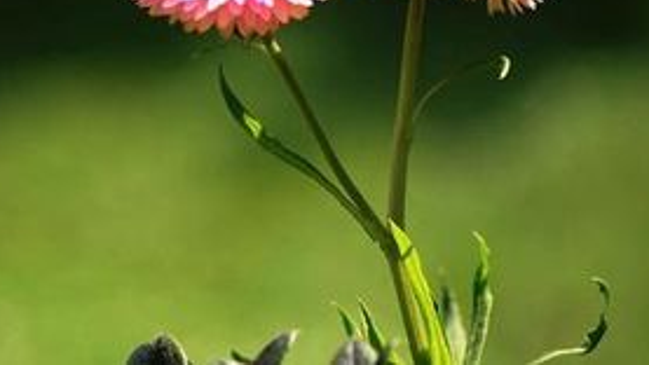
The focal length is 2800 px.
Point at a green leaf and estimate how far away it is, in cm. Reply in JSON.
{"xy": [287, 153], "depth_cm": 58.2}
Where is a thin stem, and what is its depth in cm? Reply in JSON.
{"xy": [406, 106], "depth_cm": 58.3}
